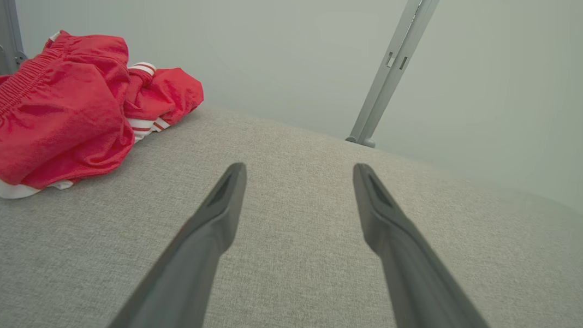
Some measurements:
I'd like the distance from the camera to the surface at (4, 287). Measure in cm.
It's 16.5 centimetres away.
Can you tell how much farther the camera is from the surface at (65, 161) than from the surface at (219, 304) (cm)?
Depth difference is 3.0 centimetres.
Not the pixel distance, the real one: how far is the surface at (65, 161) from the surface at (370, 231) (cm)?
That's roughly 26.2 centimetres.
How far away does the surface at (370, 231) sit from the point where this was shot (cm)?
The camera is 8.6 centimetres from the surface at (370, 231).
